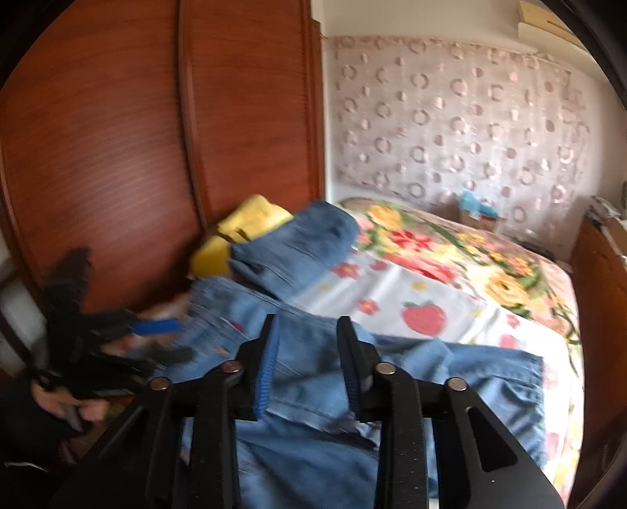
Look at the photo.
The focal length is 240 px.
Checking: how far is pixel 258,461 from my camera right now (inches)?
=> 6.6
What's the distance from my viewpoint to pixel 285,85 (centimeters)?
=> 93.8
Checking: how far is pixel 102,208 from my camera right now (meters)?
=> 0.555
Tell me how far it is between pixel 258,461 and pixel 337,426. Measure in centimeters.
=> 8.7
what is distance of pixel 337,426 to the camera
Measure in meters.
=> 0.195
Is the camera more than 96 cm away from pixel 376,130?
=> Yes
